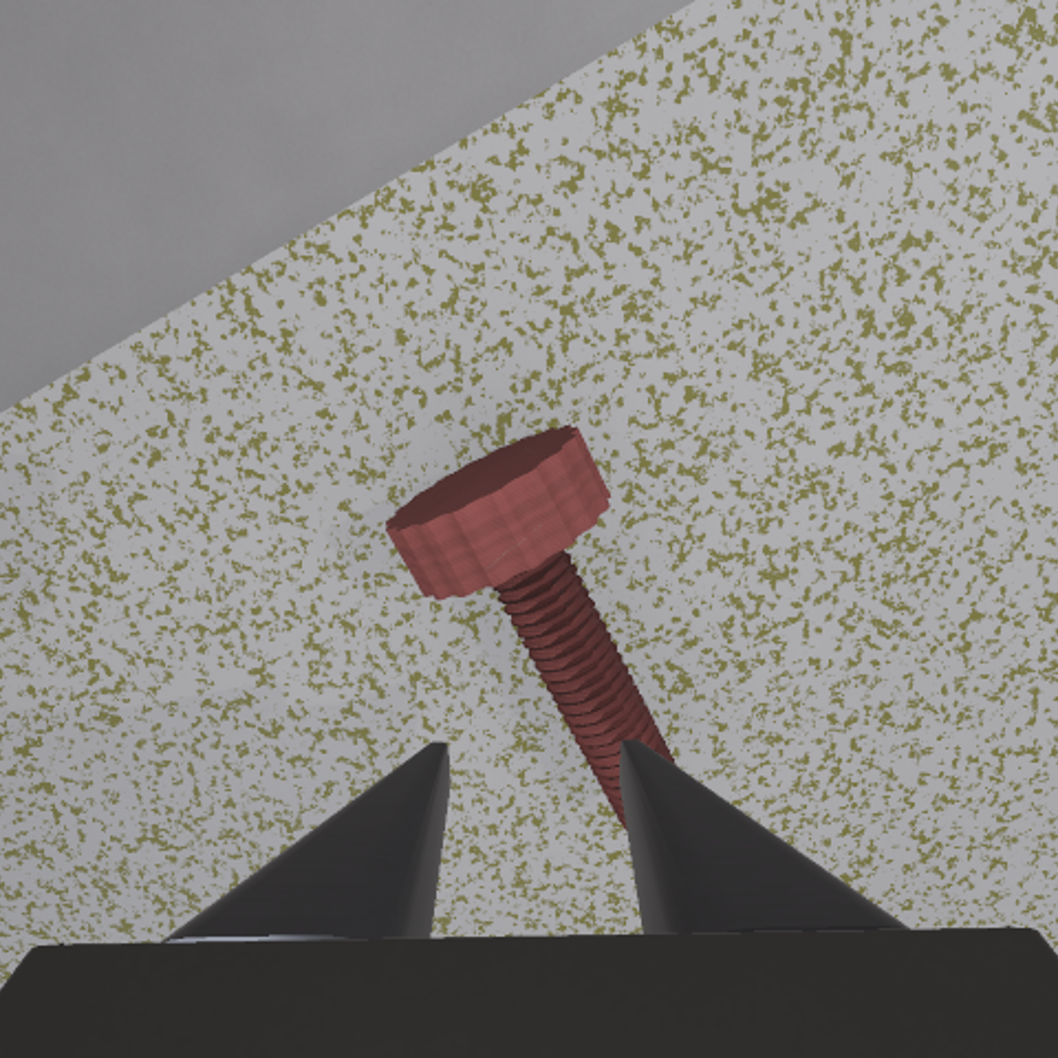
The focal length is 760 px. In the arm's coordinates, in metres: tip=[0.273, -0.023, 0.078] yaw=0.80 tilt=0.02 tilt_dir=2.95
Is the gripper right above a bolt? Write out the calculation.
Bolt: at (547, 602)
Going straight down, the gripper lands at: (535, 630)
Gap right in the image ~ 0.003 m
Gap up in the image ~ 0.010 m
Image right, in the arm's axes = (cos(yaw), sin(yaw)) = (cos(0.80), sin(0.80)) = (0.697, 0.717)
Image up, in the arm's axes = (-sin(yaw), cos(yaw)) = (-0.717, 0.697)
Move = gap right * image right + gap up * image up = 0.003 * (0.697, 0.717) + 0.010 * (-0.717, 0.697) = (-0.005, 0.009) m
Target = tip + move = (0.273, -0.023) + (-0.005, 0.009) = (0.268, -0.014) m
Distance to move = sqrt((-0.005)**2 + 0.009**2) = 0.010 m
Lined up (within 0.02 m)? 0.010 < 0.02, so yes
